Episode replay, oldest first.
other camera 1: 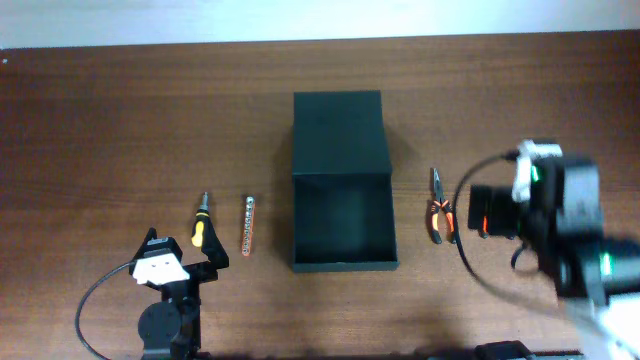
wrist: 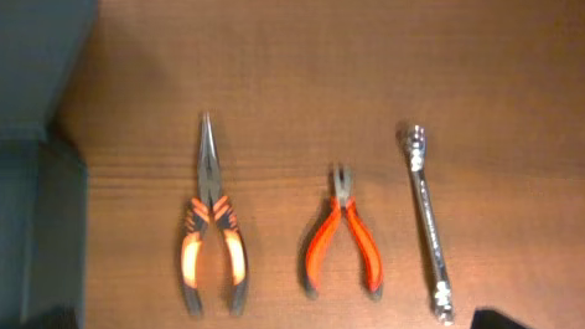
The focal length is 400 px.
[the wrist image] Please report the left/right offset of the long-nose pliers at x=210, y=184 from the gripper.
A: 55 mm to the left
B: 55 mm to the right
A: 55 mm to the left
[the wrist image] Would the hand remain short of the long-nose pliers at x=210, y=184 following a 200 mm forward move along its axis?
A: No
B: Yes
B: Yes
